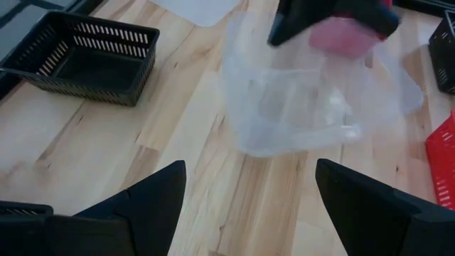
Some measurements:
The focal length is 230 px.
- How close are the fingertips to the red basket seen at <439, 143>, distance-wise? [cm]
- Close to 33.0 centimetres.
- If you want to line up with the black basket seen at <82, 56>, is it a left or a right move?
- Left for the black basket seen at <82, 56>.
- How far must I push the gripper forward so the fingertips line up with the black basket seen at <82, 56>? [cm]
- Roughly 25.9 centimetres.
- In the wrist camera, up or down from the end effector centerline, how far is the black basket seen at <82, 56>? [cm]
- Shift 4.3 centimetres up to line up.
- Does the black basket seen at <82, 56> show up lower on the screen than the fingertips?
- No.
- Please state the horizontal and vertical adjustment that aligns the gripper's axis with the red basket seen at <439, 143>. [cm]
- You'd move 26.7 centimetres right and 6.4 centimetres down.
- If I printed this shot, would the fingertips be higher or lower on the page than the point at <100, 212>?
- In the shot, the fingertips appear higher than the point at <100, 212>.
